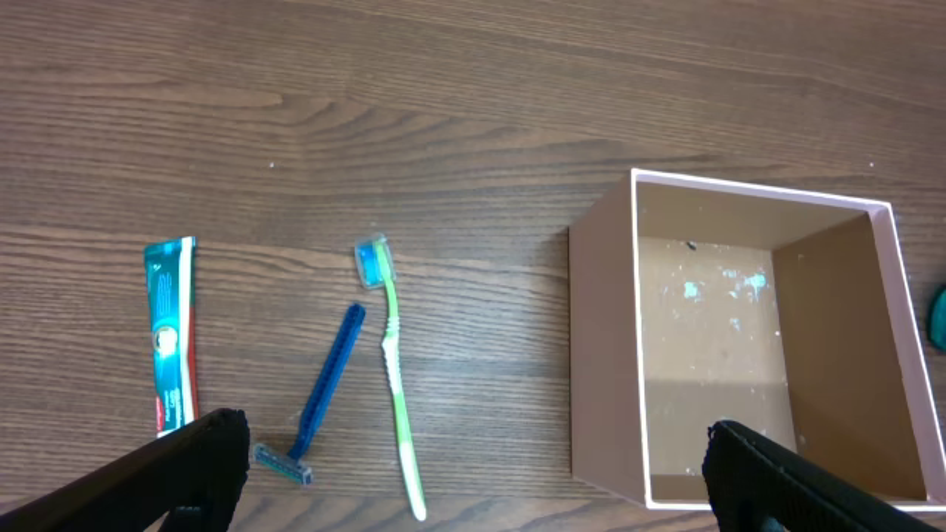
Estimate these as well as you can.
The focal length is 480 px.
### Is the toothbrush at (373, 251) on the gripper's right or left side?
Left

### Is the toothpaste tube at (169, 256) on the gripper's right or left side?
Left

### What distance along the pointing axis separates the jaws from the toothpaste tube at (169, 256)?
21.1cm

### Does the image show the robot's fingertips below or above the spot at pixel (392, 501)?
Above

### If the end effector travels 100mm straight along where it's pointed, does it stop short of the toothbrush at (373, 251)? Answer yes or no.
Yes

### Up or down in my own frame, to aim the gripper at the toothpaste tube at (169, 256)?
Down

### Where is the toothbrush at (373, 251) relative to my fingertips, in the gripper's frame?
7.0cm to the left, then 6.5cm down, then 23.3cm forward

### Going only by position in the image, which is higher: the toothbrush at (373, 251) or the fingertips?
The toothbrush at (373, 251)

